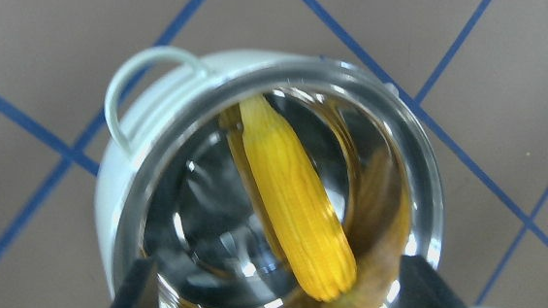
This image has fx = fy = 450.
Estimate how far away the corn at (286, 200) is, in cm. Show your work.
Real size ≈ 4.7 cm
Opposite edges: (266, 210), (321, 184)
Size in the image = sqrt((321 - 266)^2 + (210 - 184)^2) = 61 px
Distance = focal length * real size / size in the image = 450 * 4.7 / 61 = 34.7 cm
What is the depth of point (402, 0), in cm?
44.5
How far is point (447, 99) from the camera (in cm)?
48.3
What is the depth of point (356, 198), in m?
0.379
